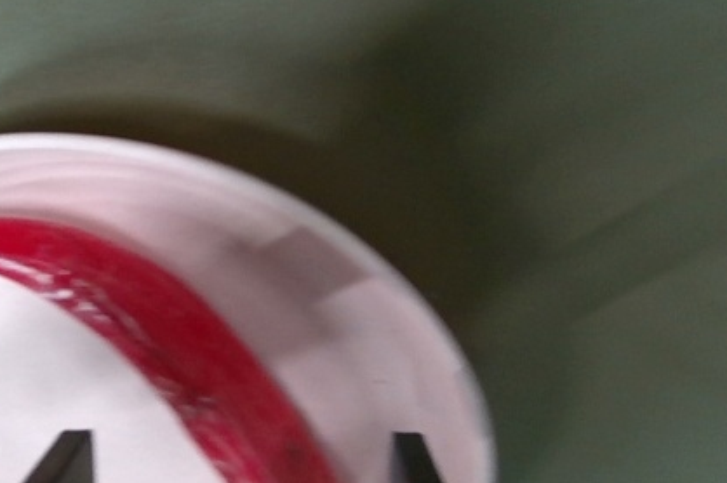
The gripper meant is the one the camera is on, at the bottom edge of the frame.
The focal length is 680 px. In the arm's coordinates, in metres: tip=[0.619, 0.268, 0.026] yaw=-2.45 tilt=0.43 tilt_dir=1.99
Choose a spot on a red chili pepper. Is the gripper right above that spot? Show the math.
Red chili pepper: at (239, 416)
Where the gripper would land: (243, 460)
Gap right in the picture ~ 0.000 m
Gap up in the picture ~ 0.014 m
Picture right, in the arm's axes = (cos(yaw), sin(yaw)) = (cos(-2.45), sin(-2.45)) = (-0.770, -0.638)
Picture up, in the arm's axes = (-sin(yaw), cos(yaw)) = (0.638, -0.770)
Move = gap right * picture right + gap up * picture up = 0.000 * (-0.770, -0.638) + 0.014 * (0.638, -0.770) = (0.009, -0.011) m
Target = tip + move = (0.619, 0.268) + (0.009, -0.011) = (0.628, 0.257) m
Distance to move = sqrt(0.009**2 + (-0.011)**2) = 0.014 m
Lined up (within 0.02 m)? 0.014 < 0.02, so yes
